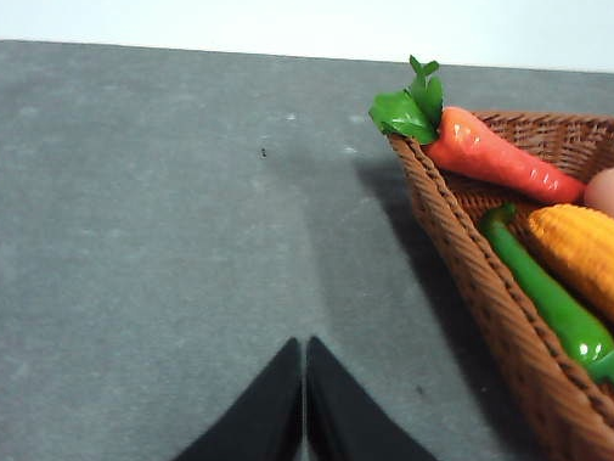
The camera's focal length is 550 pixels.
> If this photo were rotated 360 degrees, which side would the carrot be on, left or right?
right
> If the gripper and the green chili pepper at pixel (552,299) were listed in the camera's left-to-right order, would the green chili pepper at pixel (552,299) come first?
no
